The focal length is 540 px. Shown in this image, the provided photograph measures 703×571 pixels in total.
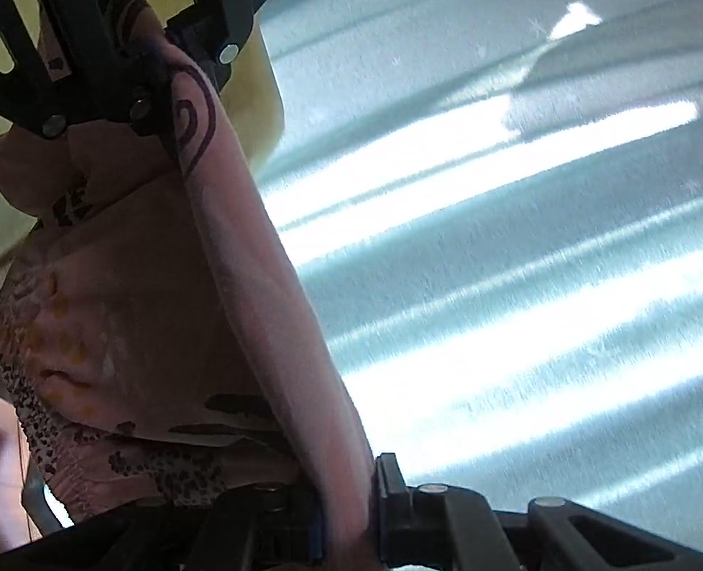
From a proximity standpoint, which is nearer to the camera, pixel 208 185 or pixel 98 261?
pixel 208 185

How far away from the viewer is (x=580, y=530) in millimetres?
77

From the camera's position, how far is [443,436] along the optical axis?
492 millimetres

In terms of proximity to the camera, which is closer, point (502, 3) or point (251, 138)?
point (251, 138)

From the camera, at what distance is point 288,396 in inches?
3.59

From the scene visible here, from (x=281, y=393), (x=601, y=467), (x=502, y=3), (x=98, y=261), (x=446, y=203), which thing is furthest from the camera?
(x=502, y=3)

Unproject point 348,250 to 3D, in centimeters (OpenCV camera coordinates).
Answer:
(-0.3, -3.7, 56.3)

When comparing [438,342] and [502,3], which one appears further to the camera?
[502,3]

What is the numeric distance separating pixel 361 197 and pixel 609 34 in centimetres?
41.2

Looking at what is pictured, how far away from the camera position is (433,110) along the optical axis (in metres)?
0.618

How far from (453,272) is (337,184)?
0.166 m

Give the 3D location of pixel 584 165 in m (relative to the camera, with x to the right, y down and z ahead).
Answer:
(0.248, -0.135, 0.533)

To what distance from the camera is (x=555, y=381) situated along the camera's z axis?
48.0cm

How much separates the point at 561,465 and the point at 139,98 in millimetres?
470

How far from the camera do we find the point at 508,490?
46.0cm

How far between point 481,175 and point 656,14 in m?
0.399

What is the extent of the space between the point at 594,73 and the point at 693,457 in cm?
45.3

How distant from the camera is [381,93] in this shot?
2.223 ft

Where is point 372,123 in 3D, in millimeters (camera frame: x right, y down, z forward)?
(25, -201, 645)

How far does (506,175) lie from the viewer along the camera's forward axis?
0.548 metres

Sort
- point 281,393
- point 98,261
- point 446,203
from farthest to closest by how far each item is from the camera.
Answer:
1. point 446,203
2. point 98,261
3. point 281,393

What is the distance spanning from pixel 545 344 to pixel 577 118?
265 mm

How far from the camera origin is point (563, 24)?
2.097 ft
